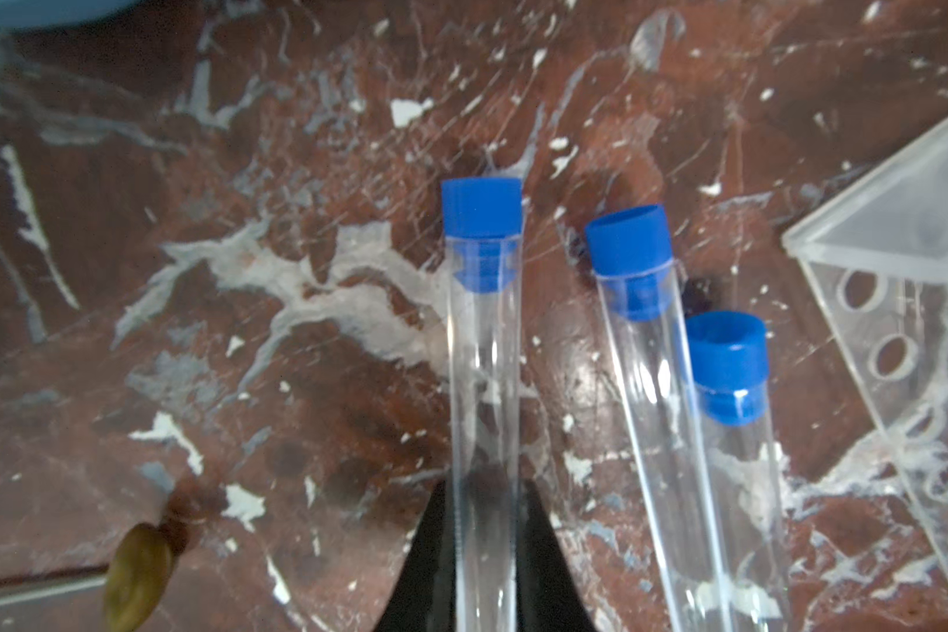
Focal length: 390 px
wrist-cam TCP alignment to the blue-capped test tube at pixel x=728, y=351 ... right 5.0 centimetres, up 4.0 centimetres
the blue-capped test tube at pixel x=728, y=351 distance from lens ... 8.0 centimetres
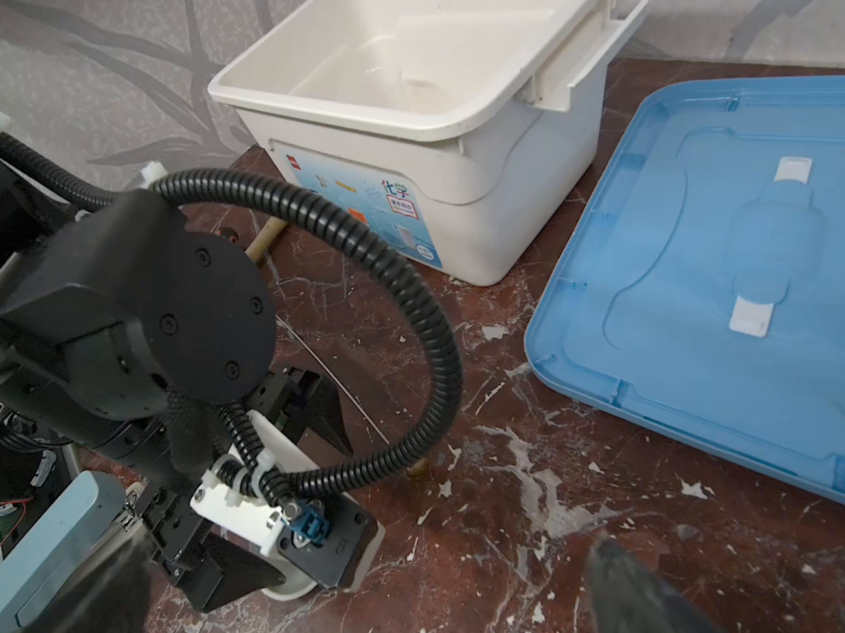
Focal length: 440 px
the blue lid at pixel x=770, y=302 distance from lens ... 28.6 centimetres
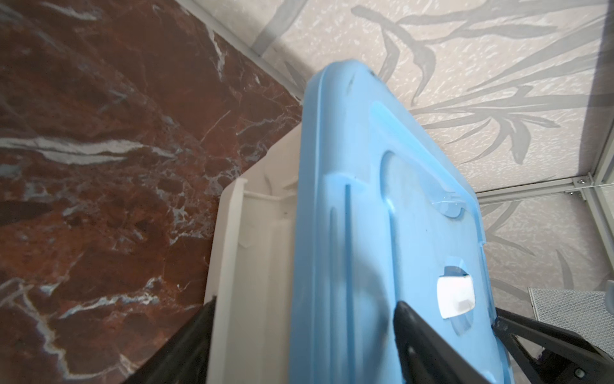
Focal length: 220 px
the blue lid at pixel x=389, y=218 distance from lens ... 11.6 centimetres
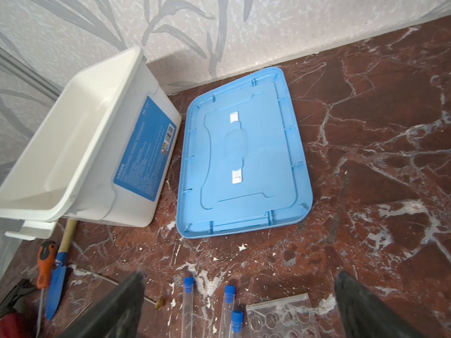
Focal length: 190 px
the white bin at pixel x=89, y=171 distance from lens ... 27.5 centimetres
